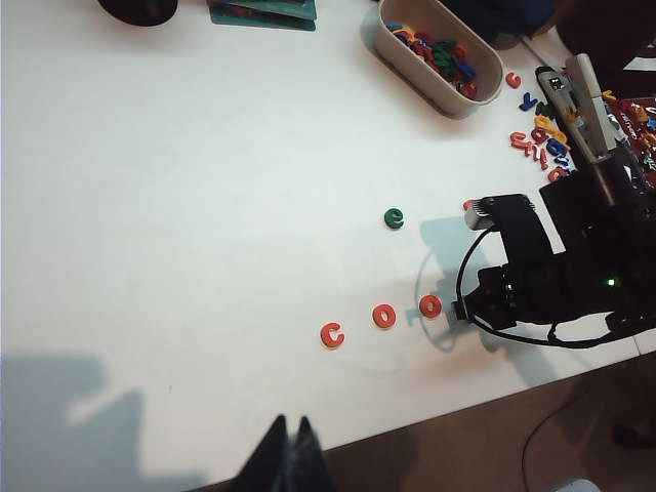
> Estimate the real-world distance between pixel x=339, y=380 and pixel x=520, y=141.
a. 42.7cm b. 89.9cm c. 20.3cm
a.
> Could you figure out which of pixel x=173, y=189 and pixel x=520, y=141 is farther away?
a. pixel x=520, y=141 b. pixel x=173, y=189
a.
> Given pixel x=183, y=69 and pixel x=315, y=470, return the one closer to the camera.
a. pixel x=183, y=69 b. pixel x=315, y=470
b.
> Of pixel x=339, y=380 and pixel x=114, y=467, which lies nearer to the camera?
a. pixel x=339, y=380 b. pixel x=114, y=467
b.
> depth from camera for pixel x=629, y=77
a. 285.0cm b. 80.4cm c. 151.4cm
b.
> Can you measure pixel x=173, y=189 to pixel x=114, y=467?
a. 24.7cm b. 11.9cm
a.
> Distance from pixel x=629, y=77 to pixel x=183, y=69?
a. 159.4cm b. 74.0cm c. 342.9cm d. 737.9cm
b.
